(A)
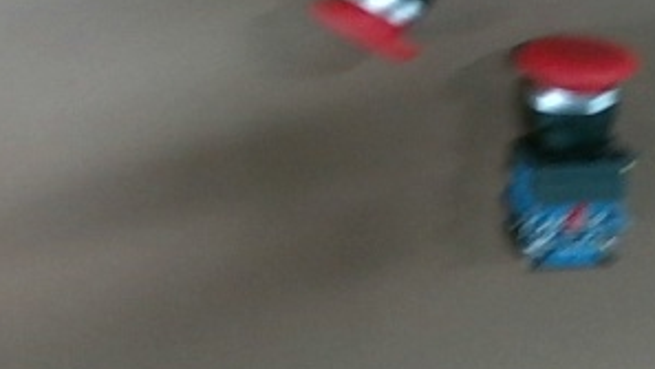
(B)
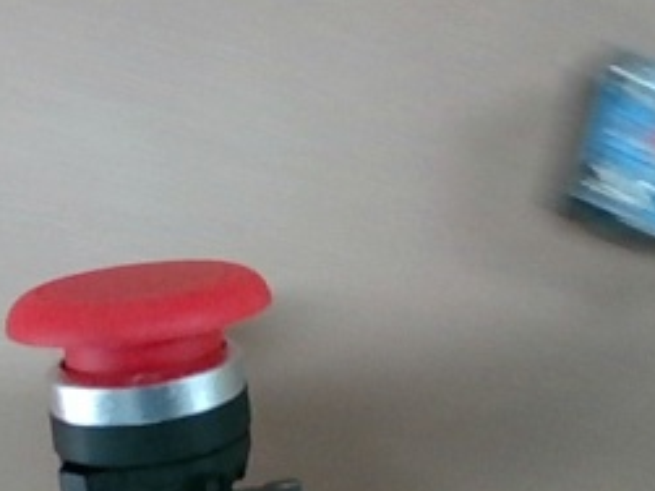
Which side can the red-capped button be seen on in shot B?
left

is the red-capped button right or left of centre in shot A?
right

